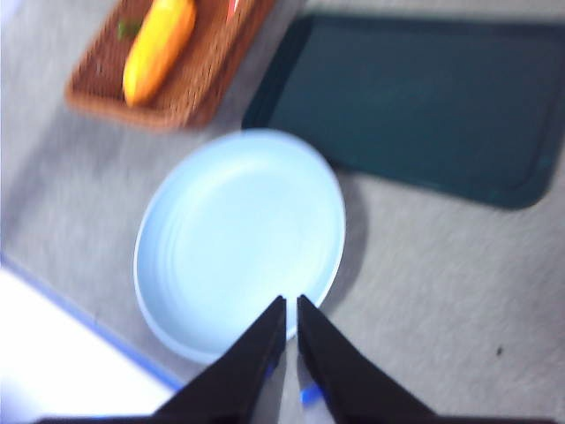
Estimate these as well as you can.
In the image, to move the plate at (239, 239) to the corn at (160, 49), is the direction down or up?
Up.
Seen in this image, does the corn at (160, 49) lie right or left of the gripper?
Left.
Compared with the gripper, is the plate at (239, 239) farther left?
Yes.
